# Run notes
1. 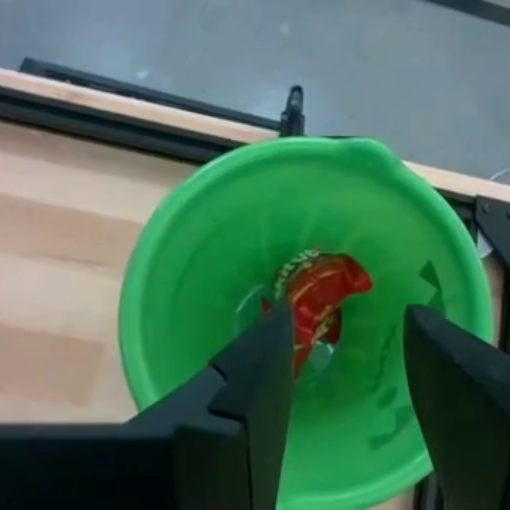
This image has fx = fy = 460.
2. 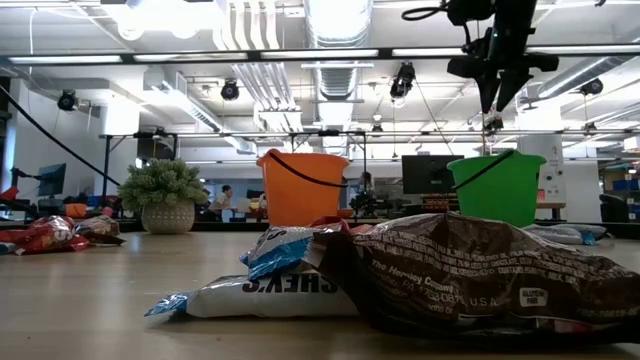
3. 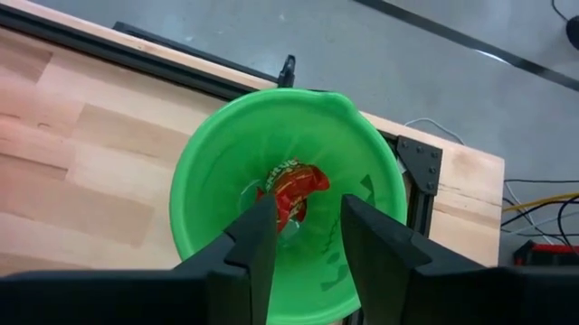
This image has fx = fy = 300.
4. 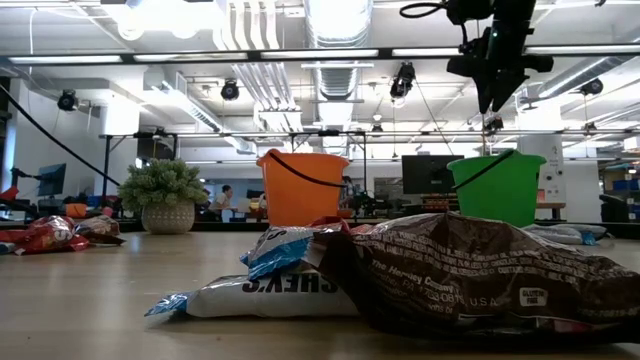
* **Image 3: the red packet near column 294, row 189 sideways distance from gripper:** 5 mm left
